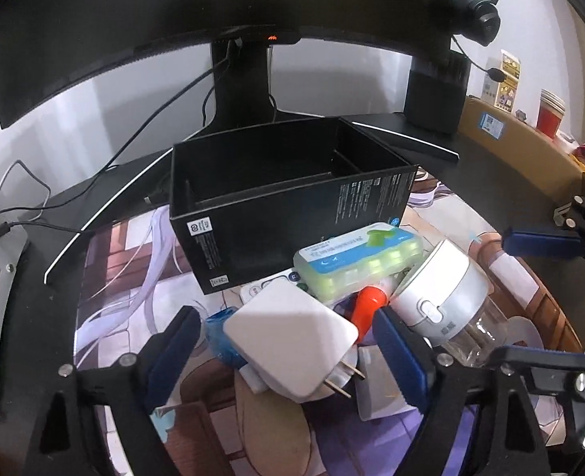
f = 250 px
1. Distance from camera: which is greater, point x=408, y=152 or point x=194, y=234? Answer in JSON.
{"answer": "point x=408, y=152"}
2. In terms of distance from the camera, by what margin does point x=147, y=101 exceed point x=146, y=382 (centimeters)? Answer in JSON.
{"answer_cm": 35}
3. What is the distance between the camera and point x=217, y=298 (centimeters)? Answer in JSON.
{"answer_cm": 17}
